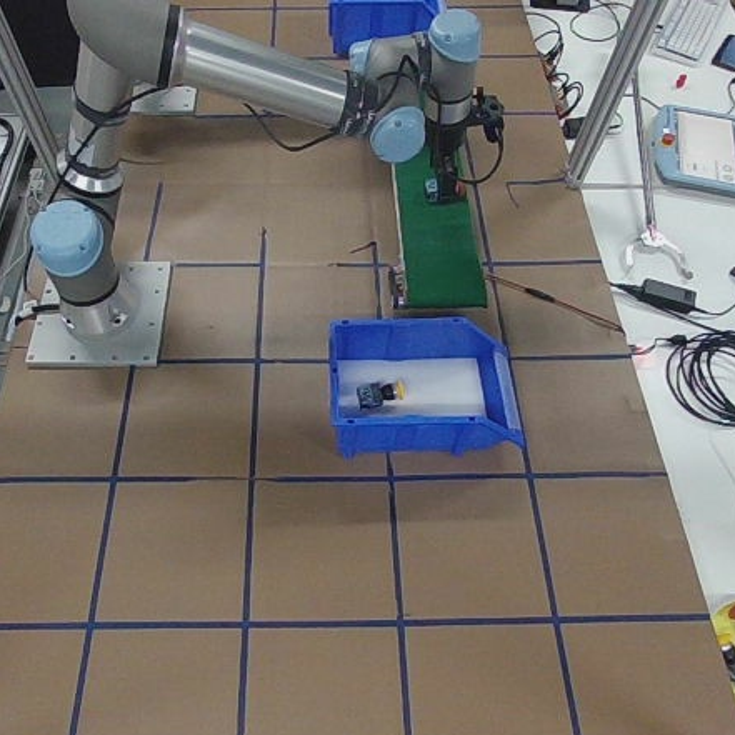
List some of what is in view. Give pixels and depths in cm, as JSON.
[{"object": "yellow mushroom push button", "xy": [370, 395], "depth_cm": 107.9}, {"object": "white keyboard", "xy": [692, 34], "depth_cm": 177.1}, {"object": "red black wire pair", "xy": [535, 294], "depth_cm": 125.1}, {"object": "teach pendant tablet", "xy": [692, 149], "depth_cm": 152.2}, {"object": "coiled black cable", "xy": [727, 377], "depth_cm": 123.7}, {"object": "aluminium frame post", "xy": [639, 32], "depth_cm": 109.9}]
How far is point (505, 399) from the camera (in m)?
1.067
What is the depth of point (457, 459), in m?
1.075
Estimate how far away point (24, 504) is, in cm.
104.0
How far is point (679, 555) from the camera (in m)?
0.987
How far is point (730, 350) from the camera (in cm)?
126.4
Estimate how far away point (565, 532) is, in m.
1.006
